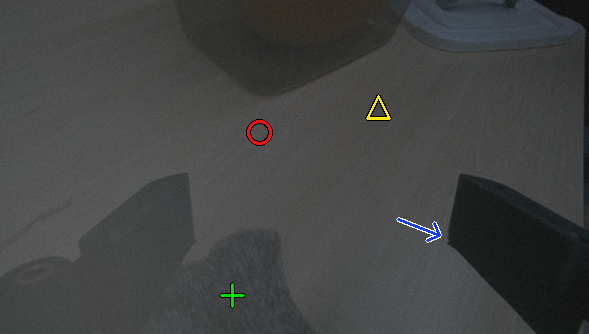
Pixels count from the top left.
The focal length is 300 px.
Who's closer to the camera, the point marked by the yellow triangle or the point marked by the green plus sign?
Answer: the point marked by the green plus sign
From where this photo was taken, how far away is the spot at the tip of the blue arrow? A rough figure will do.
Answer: 7 in
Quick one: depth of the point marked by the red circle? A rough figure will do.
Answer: 9 in
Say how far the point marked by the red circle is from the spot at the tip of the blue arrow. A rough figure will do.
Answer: 5 in
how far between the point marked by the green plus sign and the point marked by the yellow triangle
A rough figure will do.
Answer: 8 in
